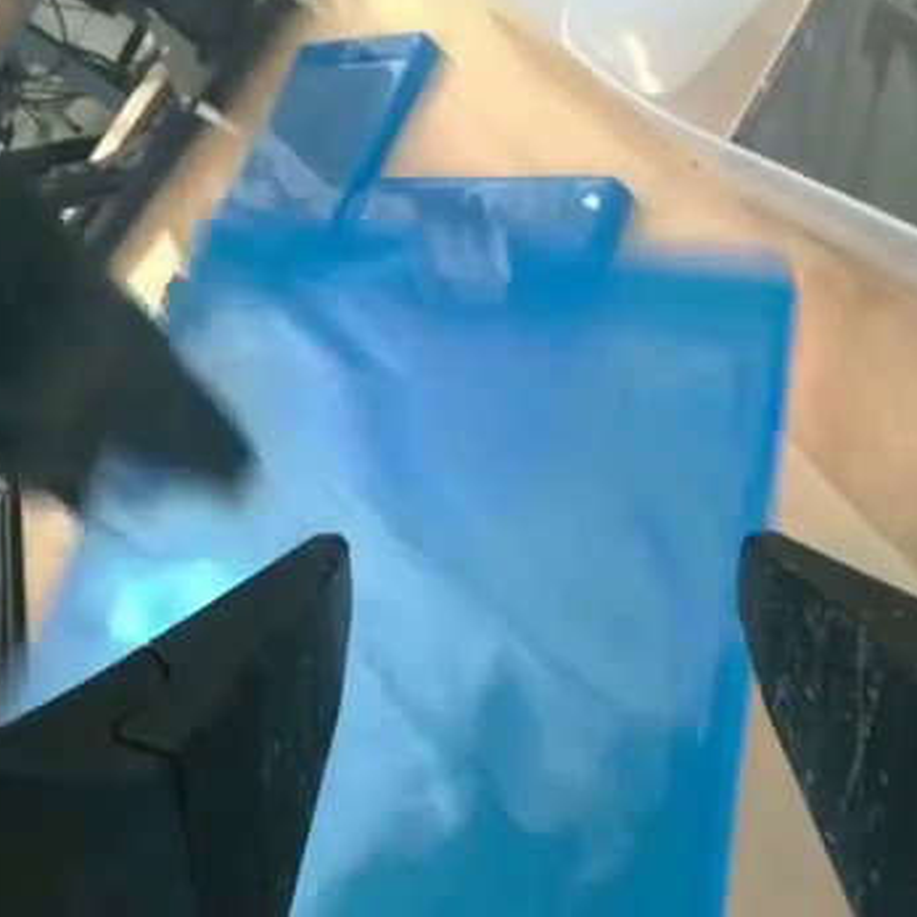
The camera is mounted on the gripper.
The end effector points straight at the blue case @ (355,83) after shifting 71 mm to the left and 74 mm up.
Relative to the camera, the blue case @ (355,83) sits at a depth of 476 mm.
